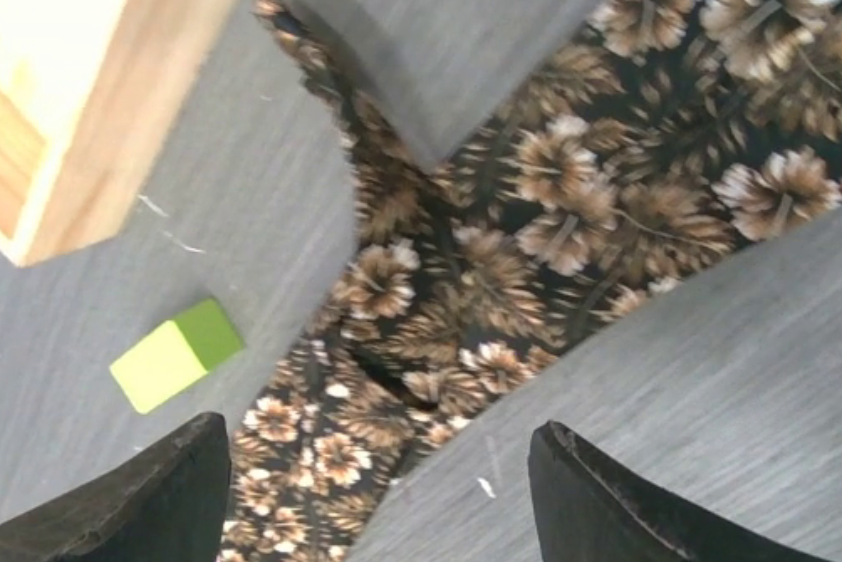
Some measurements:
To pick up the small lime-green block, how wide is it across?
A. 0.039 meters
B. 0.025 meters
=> B
